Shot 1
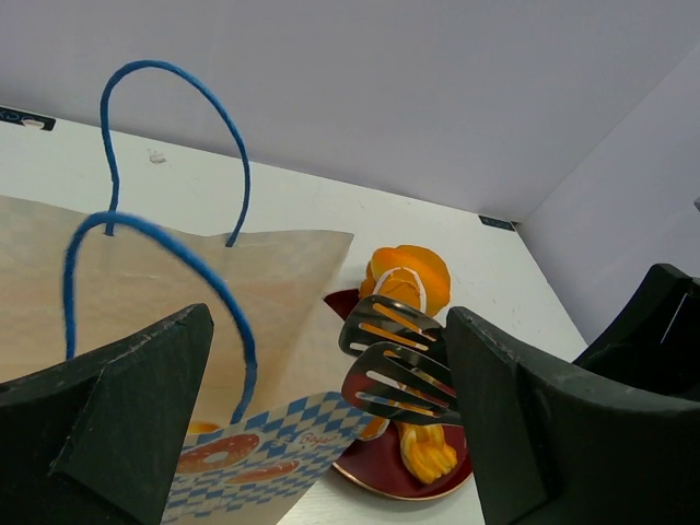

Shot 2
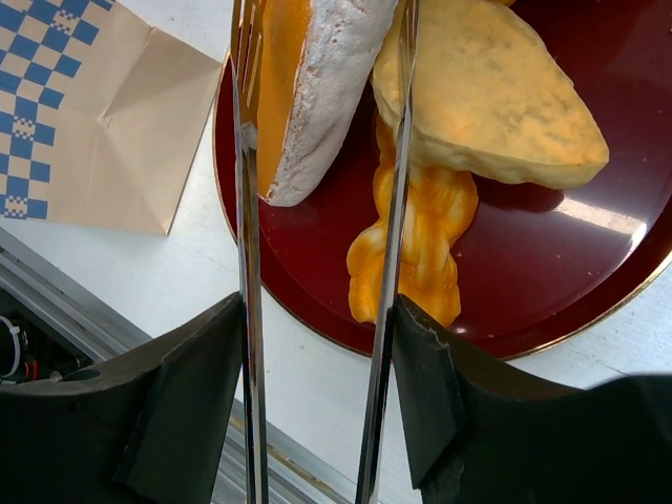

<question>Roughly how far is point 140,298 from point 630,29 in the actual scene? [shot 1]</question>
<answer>0.90 meters</answer>
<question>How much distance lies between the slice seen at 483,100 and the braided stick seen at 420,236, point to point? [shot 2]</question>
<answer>0.09 meters</answer>
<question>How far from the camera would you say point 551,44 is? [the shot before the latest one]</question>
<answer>0.74 meters</answer>
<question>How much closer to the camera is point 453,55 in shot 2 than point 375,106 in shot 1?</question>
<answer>0.59 meters</answer>
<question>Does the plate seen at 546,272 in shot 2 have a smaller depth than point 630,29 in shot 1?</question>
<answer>Yes</answer>
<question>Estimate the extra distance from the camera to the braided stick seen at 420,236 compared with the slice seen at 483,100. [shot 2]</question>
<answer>0.06 meters</answer>
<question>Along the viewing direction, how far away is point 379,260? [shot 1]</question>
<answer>0.56 meters</answer>
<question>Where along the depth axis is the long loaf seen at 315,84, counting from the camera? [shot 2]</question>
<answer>0.18 meters</answer>
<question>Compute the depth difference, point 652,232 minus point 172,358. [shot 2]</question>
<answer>0.13 meters</answer>
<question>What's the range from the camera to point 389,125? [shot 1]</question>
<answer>0.80 meters</answer>
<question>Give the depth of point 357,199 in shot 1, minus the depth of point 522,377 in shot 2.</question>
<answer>0.78 meters</answer>
